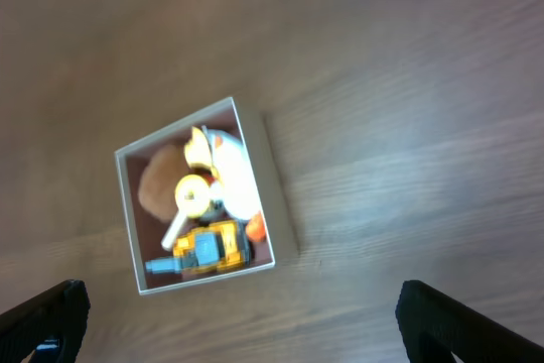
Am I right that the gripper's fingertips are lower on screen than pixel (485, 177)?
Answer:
Yes.
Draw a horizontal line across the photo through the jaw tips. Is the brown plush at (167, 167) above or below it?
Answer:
The brown plush at (167, 167) appears above the jaw tips in the photo.
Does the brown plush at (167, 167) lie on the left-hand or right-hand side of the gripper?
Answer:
That's left.
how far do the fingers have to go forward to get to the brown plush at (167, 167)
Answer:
12.8 inches more.
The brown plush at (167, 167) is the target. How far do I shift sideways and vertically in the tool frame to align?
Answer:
Shift 3.7 inches left and 3.7 inches down.
